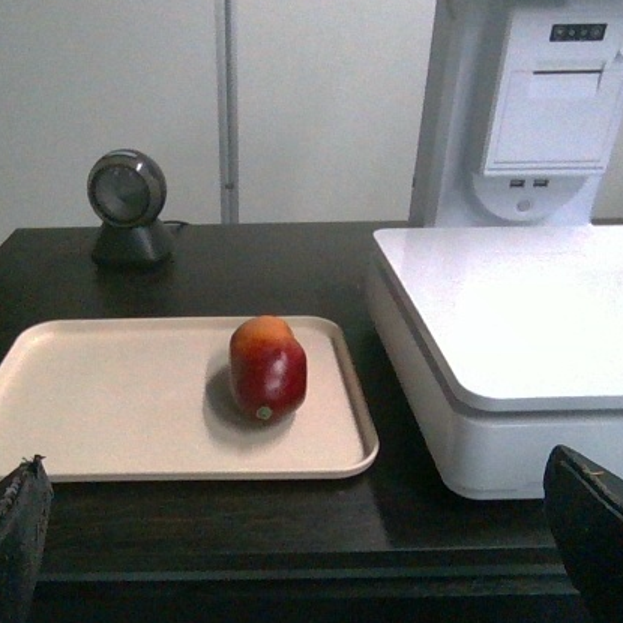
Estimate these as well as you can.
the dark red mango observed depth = 0.434 meters.
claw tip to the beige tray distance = 0.392 meters.
